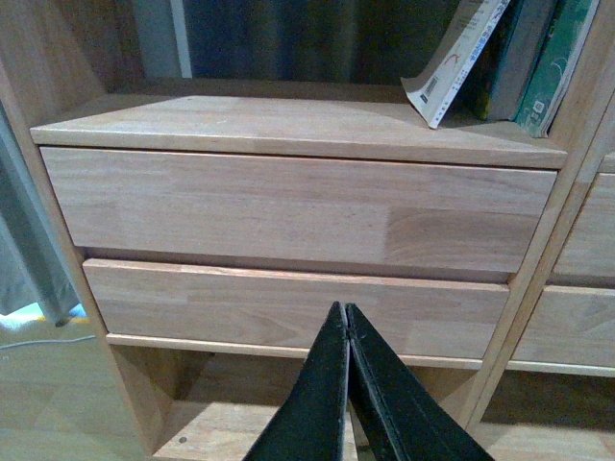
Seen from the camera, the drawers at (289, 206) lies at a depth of 42.4 centimetres.
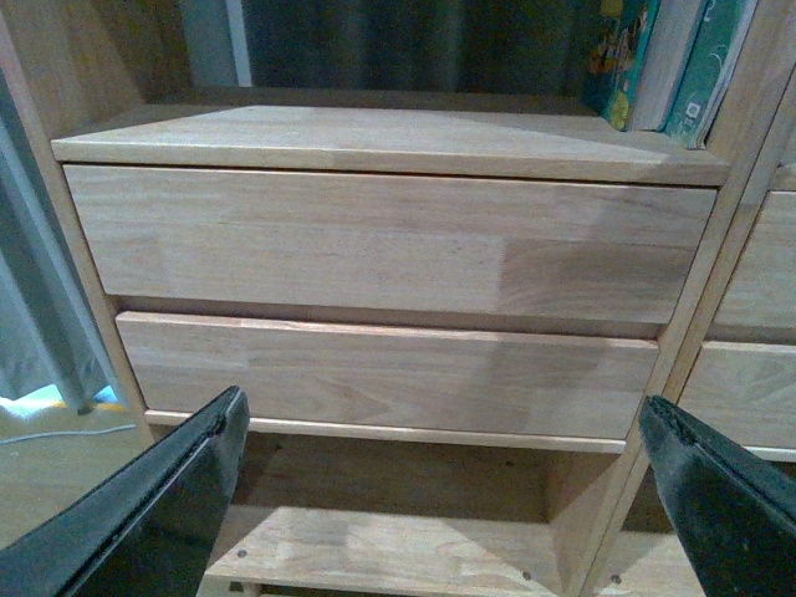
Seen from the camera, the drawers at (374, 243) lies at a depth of 43.5 centimetres.
